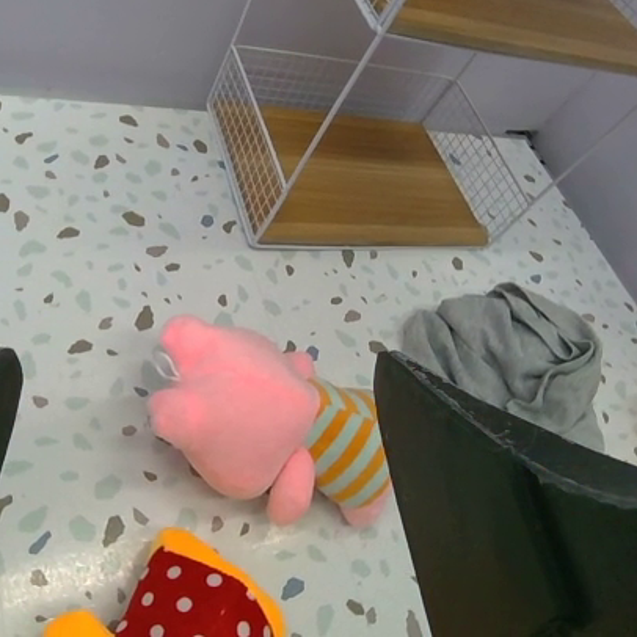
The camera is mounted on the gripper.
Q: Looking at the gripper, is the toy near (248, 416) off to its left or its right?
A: right
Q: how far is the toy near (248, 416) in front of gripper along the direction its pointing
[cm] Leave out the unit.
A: 10.5
